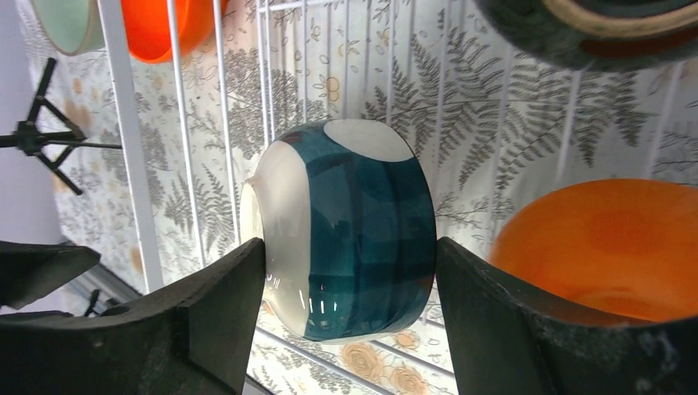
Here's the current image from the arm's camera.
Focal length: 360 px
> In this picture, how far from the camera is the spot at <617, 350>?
4.8cm
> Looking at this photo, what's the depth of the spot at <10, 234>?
60.0cm
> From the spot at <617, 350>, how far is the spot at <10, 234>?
83.0cm
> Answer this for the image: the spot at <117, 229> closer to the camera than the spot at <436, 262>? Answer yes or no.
no
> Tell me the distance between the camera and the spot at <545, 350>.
6.3cm
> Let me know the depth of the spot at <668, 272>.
11.2cm
